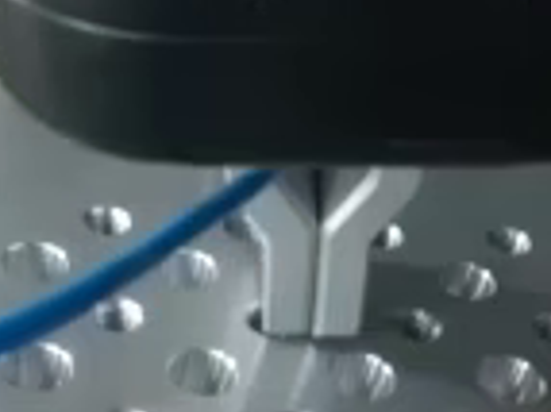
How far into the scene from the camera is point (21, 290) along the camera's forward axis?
147mm

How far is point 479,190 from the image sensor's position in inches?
7.37

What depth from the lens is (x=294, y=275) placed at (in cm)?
13.9

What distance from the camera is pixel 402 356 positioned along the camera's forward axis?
0.151 m

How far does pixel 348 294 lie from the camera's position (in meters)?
0.144

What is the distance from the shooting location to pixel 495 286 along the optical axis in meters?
0.167

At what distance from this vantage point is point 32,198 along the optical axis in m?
0.163

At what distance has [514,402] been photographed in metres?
0.148

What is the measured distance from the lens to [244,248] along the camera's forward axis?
163 mm
